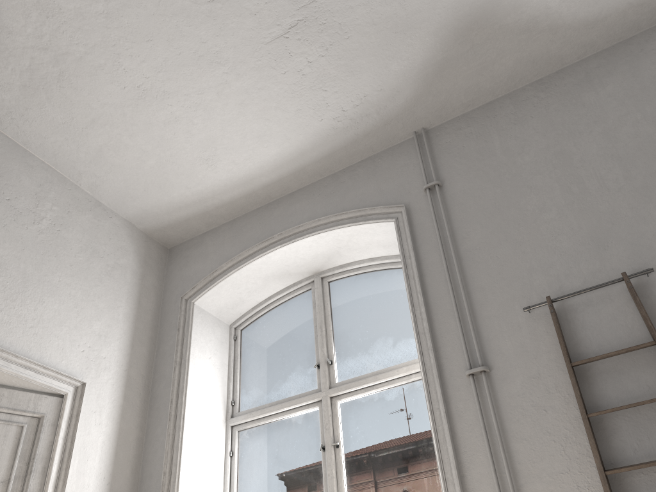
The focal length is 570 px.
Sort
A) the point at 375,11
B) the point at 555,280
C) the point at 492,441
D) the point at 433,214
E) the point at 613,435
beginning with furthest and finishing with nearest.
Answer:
the point at 433,214 → the point at 375,11 → the point at 555,280 → the point at 492,441 → the point at 613,435

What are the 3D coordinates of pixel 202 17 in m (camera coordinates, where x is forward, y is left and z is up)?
(3.38, 0.75, 1.39)

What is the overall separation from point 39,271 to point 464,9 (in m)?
3.23

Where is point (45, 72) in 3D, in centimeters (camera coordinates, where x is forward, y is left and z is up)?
(360, 179, 113)

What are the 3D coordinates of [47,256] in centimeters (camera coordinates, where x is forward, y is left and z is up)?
(392, 194, -4)

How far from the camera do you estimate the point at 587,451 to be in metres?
2.63

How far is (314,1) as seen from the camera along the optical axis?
3345 mm

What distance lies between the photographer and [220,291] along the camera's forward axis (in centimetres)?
461

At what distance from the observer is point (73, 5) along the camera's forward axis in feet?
10.7

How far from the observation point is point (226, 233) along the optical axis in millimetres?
4816

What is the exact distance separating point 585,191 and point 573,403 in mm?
1248

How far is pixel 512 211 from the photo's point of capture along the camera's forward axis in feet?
11.4

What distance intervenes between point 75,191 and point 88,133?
575 millimetres

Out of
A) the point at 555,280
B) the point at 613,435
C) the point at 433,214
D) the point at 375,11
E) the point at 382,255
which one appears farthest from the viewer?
the point at 382,255

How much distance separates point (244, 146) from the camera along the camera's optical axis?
4217 millimetres

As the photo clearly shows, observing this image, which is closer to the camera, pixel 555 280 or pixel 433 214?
pixel 555 280

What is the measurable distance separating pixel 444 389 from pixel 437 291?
0.62 metres

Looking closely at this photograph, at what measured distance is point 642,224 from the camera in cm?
303

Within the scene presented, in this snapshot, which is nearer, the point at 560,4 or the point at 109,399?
the point at 560,4

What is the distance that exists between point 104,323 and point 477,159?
2.90m

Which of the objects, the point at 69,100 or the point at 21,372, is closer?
the point at 21,372

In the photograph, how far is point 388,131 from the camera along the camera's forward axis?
4193 mm

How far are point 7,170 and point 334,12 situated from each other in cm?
244
